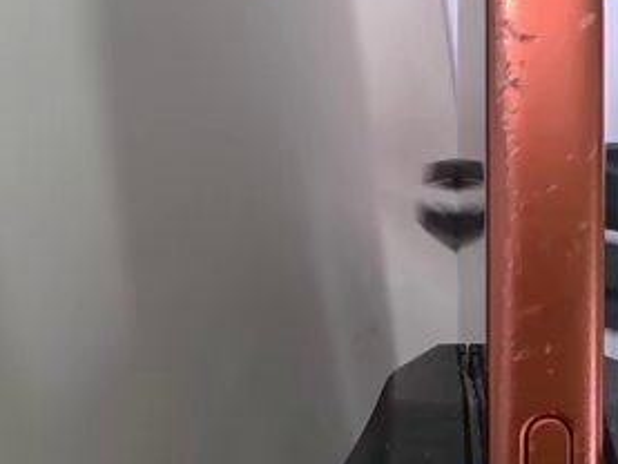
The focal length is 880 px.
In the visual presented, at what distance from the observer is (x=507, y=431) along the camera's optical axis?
63 millimetres

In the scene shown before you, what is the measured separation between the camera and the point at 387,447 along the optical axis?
7.3 centimetres

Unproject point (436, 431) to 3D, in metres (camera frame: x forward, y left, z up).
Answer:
(0.073, -0.011, -0.017)

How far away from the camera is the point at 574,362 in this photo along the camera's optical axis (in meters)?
0.064

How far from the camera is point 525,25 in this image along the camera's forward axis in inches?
2.60

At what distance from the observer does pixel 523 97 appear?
6.5 centimetres

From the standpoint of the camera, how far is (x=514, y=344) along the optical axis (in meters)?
0.063

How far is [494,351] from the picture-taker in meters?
0.064

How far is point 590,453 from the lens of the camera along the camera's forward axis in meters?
0.064

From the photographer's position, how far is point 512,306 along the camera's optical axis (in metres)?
0.064
